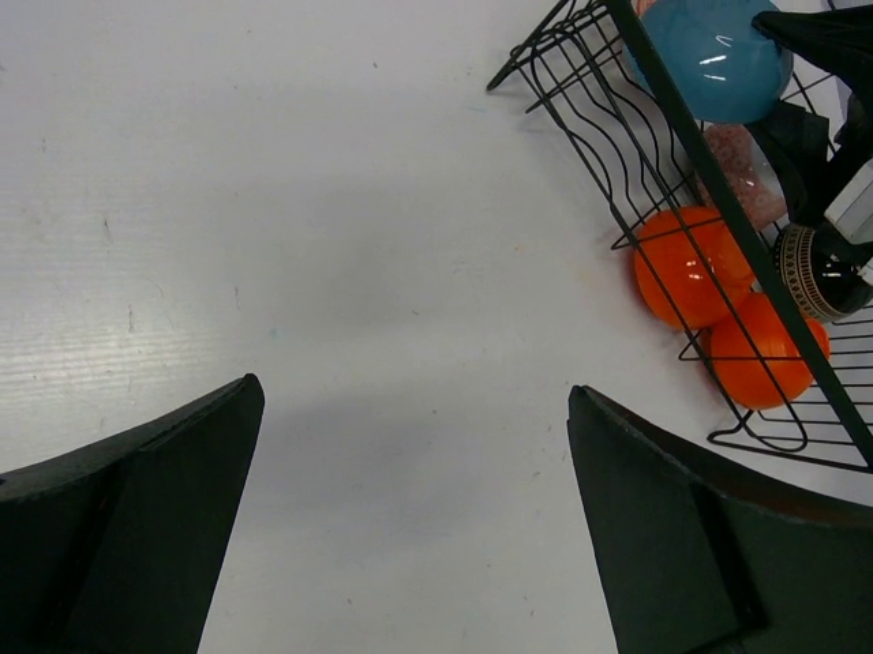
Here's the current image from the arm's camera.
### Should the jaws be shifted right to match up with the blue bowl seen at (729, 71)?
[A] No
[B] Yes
[B]

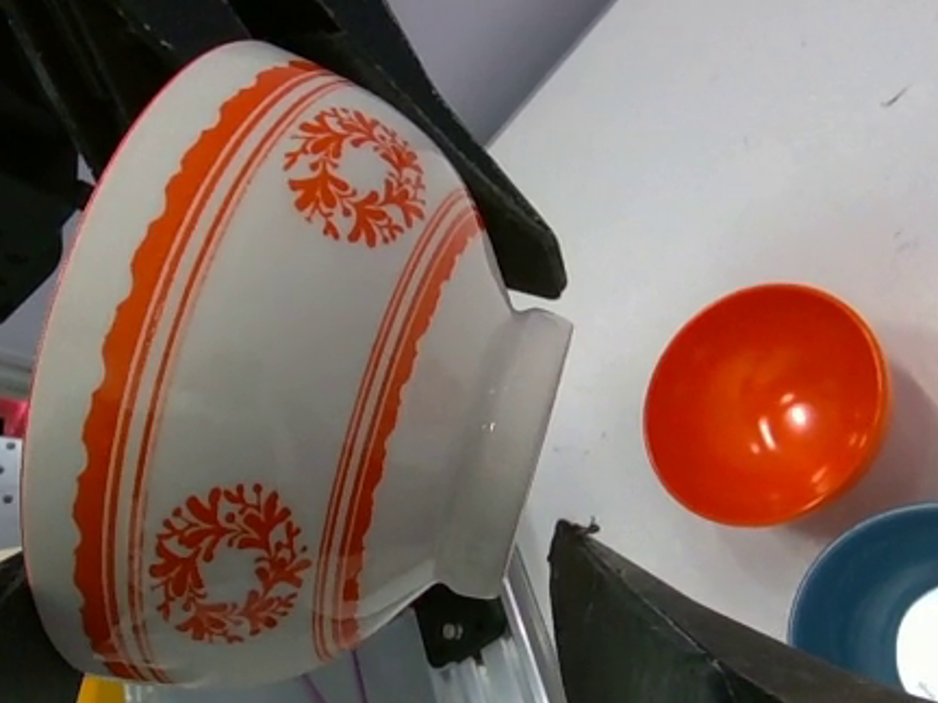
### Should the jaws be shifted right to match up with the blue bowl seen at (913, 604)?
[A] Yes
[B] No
[A]

